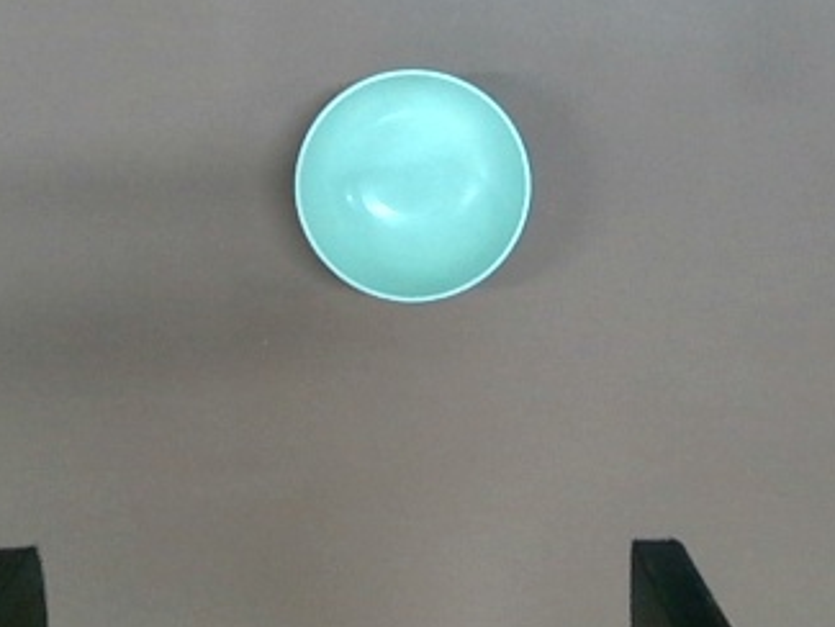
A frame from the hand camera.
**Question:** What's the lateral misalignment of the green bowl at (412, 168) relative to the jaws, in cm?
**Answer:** Right: 2.0 centimeters.

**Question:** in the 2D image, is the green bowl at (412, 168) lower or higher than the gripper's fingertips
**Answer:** Higher.

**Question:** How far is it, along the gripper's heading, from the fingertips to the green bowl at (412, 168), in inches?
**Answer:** Roughly 17.5 inches.

